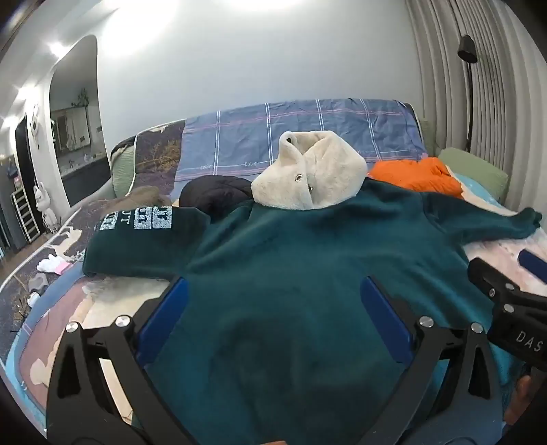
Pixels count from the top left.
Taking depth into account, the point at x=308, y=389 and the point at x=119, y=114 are 195.2 cm apart.
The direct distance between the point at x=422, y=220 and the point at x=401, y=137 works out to 97.5 cm.
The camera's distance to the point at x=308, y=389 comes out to 15.4 cm.
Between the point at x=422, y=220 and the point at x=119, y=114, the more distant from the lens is the point at x=119, y=114.
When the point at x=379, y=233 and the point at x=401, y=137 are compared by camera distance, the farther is the point at x=401, y=137.
